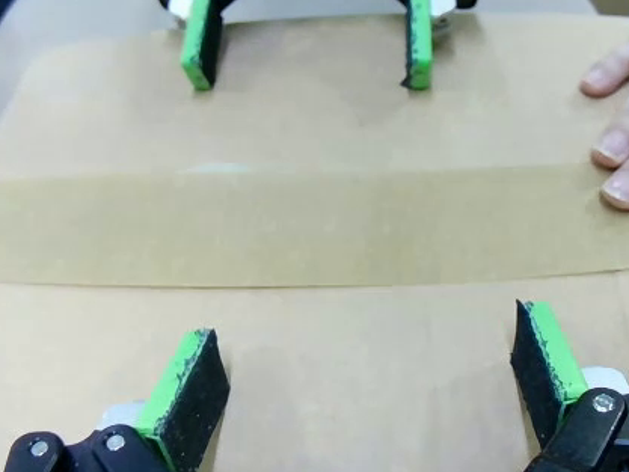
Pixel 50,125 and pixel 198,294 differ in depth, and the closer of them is pixel 198,294.
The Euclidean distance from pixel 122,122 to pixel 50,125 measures 35 millimetres.
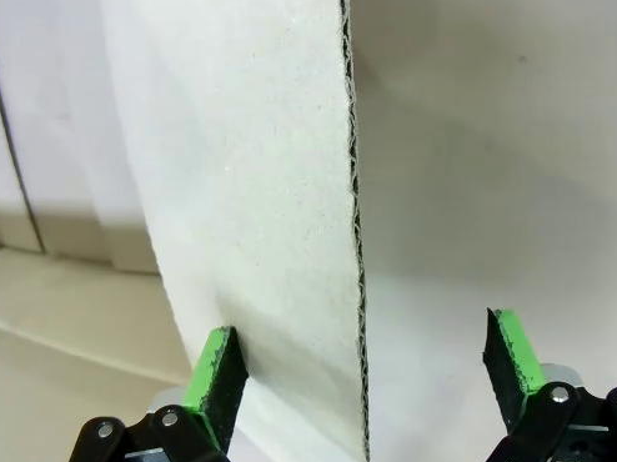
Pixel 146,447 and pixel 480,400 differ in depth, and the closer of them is pixel 146,447.
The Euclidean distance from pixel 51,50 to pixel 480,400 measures 399 millimetres.
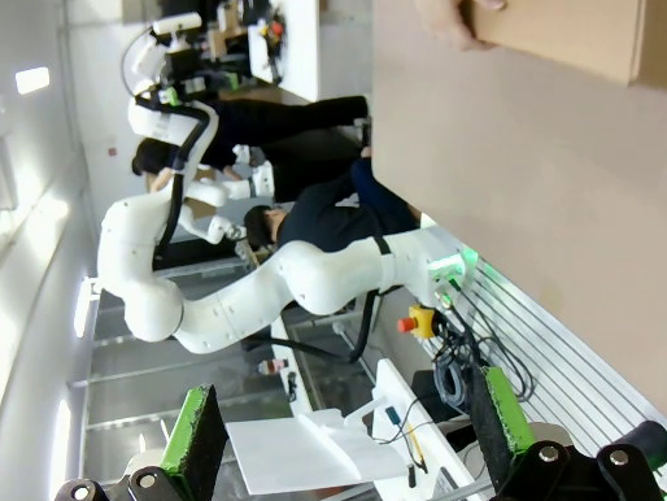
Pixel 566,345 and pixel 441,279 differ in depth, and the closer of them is pixel 566,345.
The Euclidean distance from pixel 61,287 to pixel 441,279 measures 3518 millimetres.
